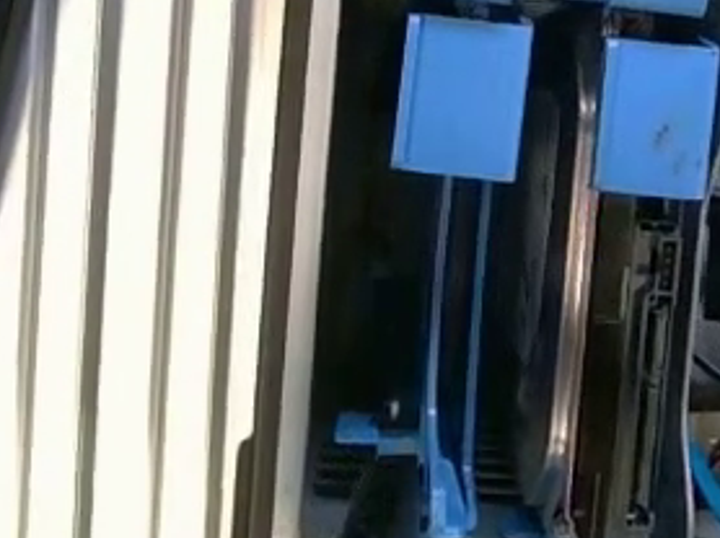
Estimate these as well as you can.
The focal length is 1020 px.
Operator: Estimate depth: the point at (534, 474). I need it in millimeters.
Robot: 198 millimeters or so.
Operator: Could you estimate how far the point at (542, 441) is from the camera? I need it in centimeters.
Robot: 19.2 centimeters, roughly.
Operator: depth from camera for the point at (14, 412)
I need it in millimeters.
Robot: Somewhere near 348 millimeters.
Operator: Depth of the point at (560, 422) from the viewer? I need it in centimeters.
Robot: About 18.5 centimeters.
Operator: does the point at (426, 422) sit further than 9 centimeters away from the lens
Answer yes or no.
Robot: yes
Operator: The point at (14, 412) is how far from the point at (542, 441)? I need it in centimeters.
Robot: Approximately 21.2 centimeters.
